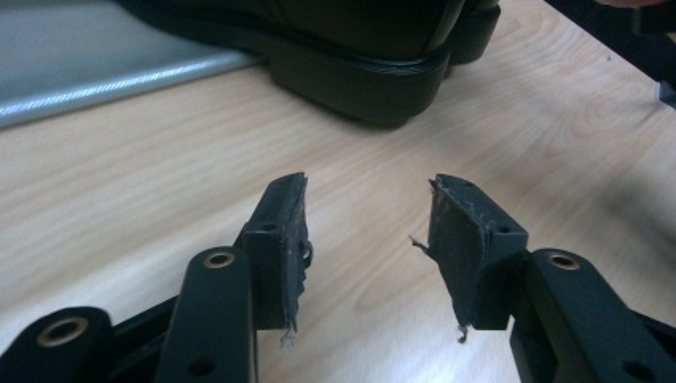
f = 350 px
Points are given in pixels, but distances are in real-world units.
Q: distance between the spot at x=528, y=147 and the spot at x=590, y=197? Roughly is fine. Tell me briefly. 5 cm or so.
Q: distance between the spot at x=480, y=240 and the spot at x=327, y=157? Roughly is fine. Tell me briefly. 13 cm or so.
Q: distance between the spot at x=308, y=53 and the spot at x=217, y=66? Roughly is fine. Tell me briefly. 6 cm or so.
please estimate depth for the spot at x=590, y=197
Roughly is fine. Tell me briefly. Estimated at 23 cm.
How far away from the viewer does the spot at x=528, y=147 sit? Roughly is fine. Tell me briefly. 25 cm, roughly.
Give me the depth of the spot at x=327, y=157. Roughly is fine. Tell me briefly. Estimated at 19 cm.
